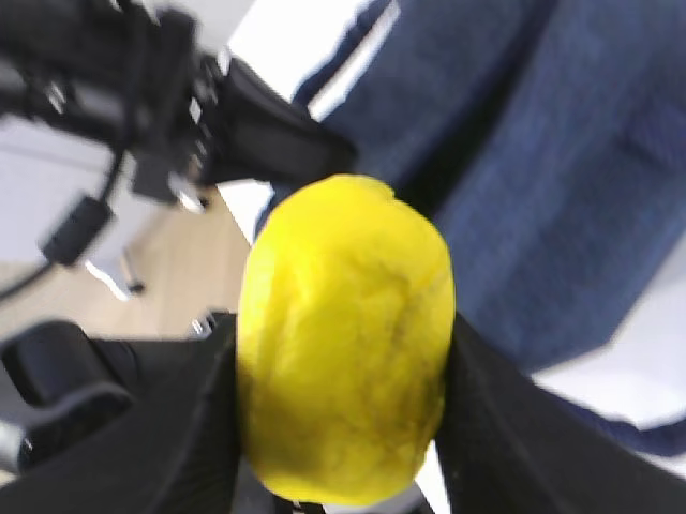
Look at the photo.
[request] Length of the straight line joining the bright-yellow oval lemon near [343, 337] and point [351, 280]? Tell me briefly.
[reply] Somewhere around 1.1 cm.
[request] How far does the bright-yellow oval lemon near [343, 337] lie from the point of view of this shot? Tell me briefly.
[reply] Maybe 9.9 cm.
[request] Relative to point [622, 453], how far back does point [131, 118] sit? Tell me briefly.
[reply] 16.7 cm farther.
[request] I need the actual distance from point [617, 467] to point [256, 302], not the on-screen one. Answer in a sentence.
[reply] My estimate is 6.3 cm.
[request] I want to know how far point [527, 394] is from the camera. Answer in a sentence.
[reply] I'd say 8.3 cm.
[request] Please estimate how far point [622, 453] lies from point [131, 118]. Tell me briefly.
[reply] About 22.7 cm apart.
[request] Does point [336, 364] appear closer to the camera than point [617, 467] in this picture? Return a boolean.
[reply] false
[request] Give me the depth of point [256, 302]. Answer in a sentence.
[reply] Its depth is about 9.9 cm.
